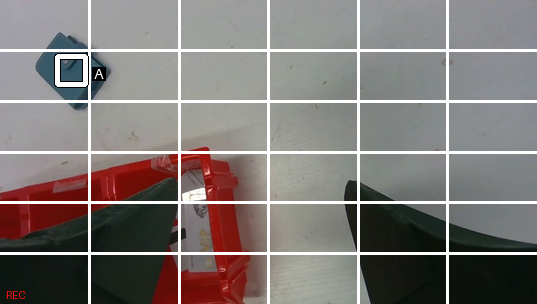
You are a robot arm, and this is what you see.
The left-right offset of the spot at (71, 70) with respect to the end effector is 28.4 cm left.
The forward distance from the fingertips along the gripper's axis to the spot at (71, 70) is 26.7 cm.
